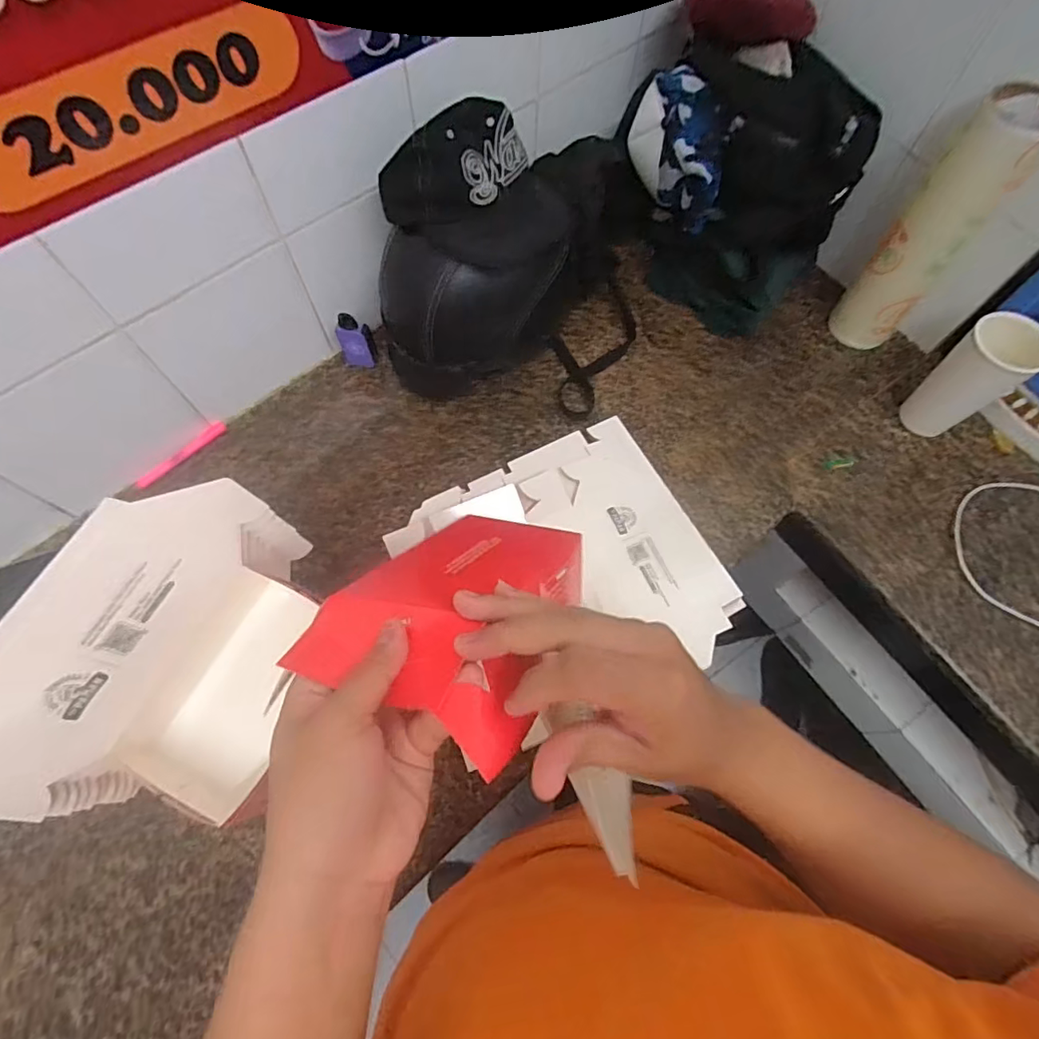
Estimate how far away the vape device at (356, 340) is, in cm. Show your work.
Opposite edges: (346, 313), (364, 368)
Physical size ≈ 8.2 cm
Size in pixels = √((364 - 346)² + (368 - 313)²) = 58 px
Focal length ≈ 550 px
Distance from the camera = focal length × physical size / size in pixels = 550 × 8.2 / 58 = 77.8 cm
